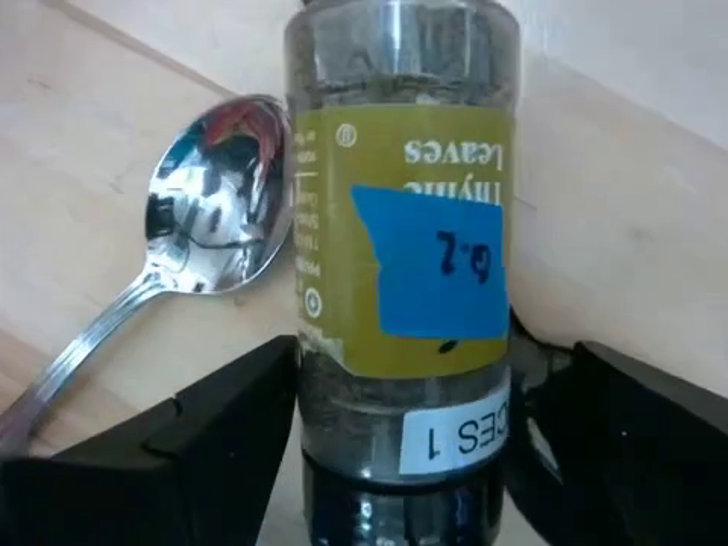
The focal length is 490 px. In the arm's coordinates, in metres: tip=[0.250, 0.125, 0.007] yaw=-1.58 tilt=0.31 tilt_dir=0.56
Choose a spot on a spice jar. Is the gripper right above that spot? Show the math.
Spice jar: at (402, 241)
Where the gripper would land: (438, 359)
Gap right in the image ≈ -0.004 m
Gap up in the image ≈ 0.027 m
Image right, in the arm's axes = (cos(yaw), sin(yaw)) = (cos(-1.58), sin(-1.58)) = (-0.009, -1.000)
Image up, in the arm's axes = (-sin(yaw), cos(yaw)) = (1.000, -0.009)
Move = gap right × image right + gap up × image up = -0.004 × (-0.009, -1.000) + 0.027 × (1.000, -0.009) = (0.027, 0.004) m
Target = tip + move = (0.250, 0.125) + (0.027, 0.004) = (0.277, 0.129) m
Distance to move = √(0.027² + 0.004²) = 0.027 m
Lined up (within 0.02 m)? 0.027 ≥ 0.02, so no
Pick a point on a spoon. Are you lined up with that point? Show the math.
Spoon: at (216, 197)
Where the gripper would land: (438, 359)
Gap right in the image ≈ -0.051 m
Gap up in the image ≈ 0.036 m
Image right, in the arm's axes = (cos(yaw), sin(yaw)) = (cos(-1.58), sin(-1.58)) = (-0.009, -1.000)
Image up, in the arm's axes = (-sin(yaw), cos(yaw)) = (1.000, -0.009)
Move = gap right × image right + gap up × image up = -0.051 × (-0.009, -1.000) + 0.036 × (1.000, -0.009) = (0.036, 0.051) m
Target = tip + move = (0.250, 0.125) + (0.036, 0.051) = (0.286, 0.176) m
Distance to move = √(0.036² + 0.051²) = 0.062 m
Lined up (within 0.02 m)? 0.062 ≥ 0.02, so no
